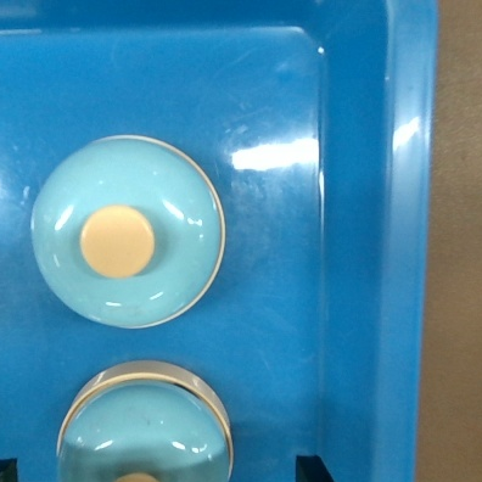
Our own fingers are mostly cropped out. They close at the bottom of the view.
Input: You're trying to reach the tray seen at (380, 244). Move left or right?
Output: Right.
Input: fingertips—the light-blue bell seen at (145, 457) distance? In cm, please. No need to be exact.
Output: 2 centimetres.
Input: How far up or down in the gripper frame must the TCP shift to be aligned with the tray seen at (380, 244)? In cm, please. No need to be exact.
Output: Up: 8 centimetres.
